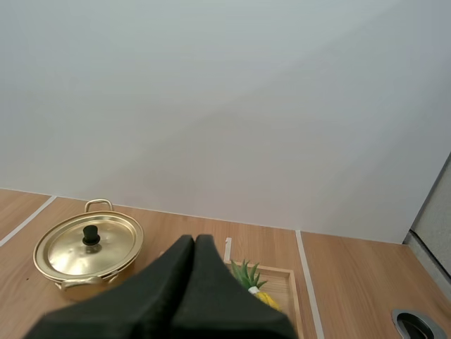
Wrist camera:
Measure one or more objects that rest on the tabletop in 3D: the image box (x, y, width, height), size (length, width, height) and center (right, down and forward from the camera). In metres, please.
1. gold pot with lid: [33, 199, 111, 102]; [0.162, 0.158, 0.098]; [-0.228, 0.146, 0.472] m

